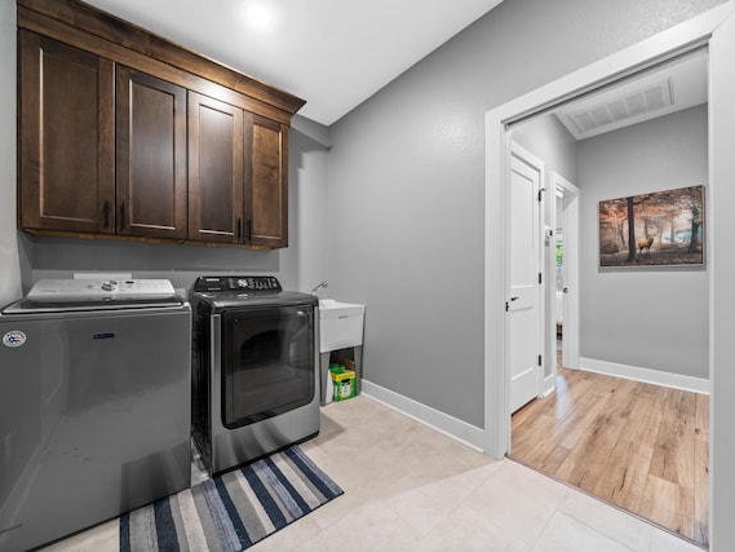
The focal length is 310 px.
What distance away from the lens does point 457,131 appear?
2.01 m

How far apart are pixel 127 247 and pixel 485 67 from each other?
8.40 ft

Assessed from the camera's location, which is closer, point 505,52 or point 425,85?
point 505,52

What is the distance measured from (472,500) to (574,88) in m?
2.02

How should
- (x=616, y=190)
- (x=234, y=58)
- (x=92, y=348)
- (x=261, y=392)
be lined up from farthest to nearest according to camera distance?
1. (x=616, y=190)
2. (x=234, y=58)
3. (x=261, y=392)
4. (x=92, y=348)

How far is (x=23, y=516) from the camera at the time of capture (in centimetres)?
113

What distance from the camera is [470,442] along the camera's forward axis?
192 cm

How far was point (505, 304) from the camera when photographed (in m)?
1.80

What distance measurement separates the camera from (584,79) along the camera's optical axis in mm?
1448

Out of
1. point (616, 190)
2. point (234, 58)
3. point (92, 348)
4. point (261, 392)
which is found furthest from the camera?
point (616, 190)

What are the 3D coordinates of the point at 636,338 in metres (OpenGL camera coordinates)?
(2.79, -0.65, -3.27)

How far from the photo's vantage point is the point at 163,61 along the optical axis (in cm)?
184

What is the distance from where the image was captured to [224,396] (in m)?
1.61

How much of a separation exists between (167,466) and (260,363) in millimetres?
612

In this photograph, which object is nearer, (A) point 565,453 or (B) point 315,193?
(A) point 565,453

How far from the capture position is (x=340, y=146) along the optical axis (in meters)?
2.98

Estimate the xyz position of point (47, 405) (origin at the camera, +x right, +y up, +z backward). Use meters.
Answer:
(-1.26, -0.51, -1.16)

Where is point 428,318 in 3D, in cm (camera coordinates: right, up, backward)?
(43, -31, -221)

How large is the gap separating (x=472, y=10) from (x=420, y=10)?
0.30 m

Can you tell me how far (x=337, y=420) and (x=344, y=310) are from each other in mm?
842

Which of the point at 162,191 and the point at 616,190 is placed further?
the point at 616,190

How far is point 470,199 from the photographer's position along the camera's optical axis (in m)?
1.95

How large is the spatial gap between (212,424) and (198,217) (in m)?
1.28
